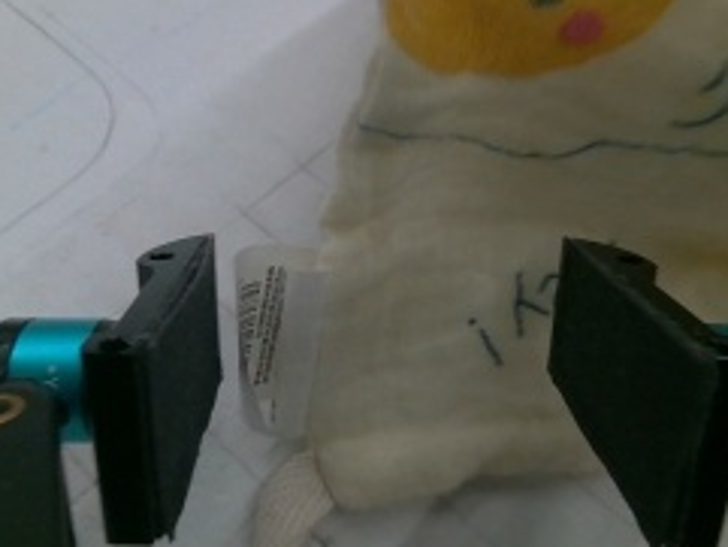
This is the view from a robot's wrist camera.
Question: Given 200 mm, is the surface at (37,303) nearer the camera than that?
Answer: Yes.

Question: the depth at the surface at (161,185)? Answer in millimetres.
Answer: 146

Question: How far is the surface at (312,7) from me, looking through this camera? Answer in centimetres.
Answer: 18.4

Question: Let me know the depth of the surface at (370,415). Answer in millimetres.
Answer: 100

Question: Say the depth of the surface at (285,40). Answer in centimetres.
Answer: 17.6

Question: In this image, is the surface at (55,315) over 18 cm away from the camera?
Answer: No.

